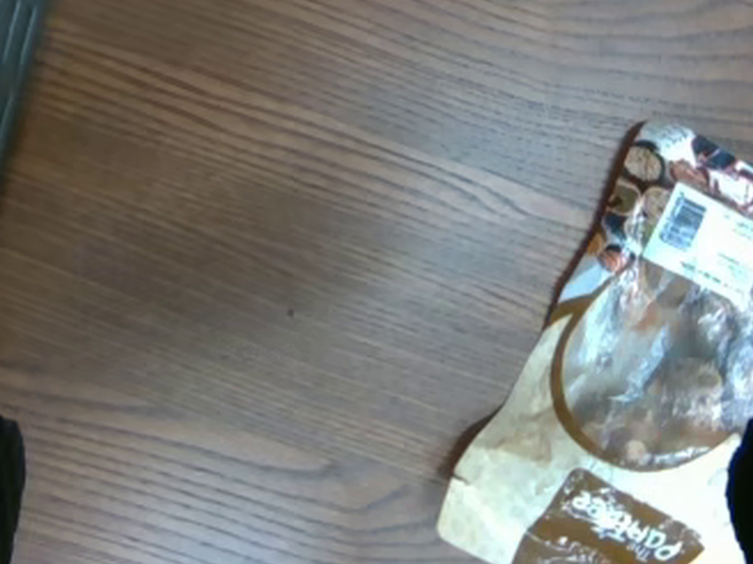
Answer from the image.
lateral delta fingertips to the white label @ column 705, row 244
Answer in centimeters.
right 15.6
What's the approach-axis offset to the white label @ column 705, row 244 from the fingertips (centimeters)?
22.9
